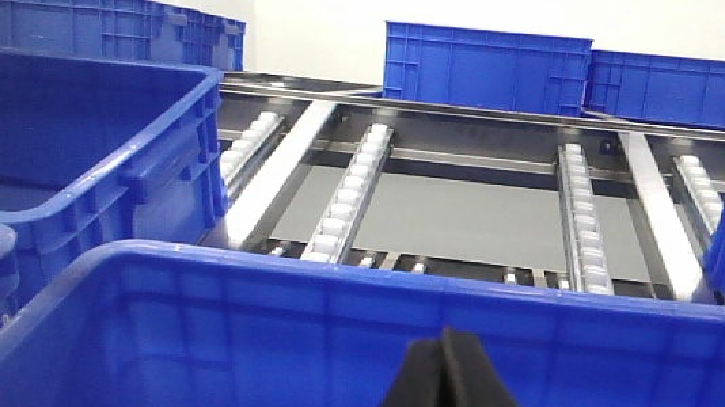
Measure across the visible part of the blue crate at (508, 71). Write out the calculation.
True size: about 37.6 cm
Opposite edges: (385, 60), (585, 78)
Size in the image = sqrt((585 - 385)^2 + (78 - 60)^2) = 201 px
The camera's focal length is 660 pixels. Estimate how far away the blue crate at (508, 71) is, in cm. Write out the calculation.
Depth = focal length * true size / size in the image = 660 * 37.6 / 201 = 123.5 cm
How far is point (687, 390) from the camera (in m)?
0.395
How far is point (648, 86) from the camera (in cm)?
149.1
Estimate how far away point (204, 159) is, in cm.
64.9
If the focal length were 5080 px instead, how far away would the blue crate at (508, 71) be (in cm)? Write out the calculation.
Depth = focal length * true size / size in the image = 5080 * 37.6 / 201 = 950.3 cm
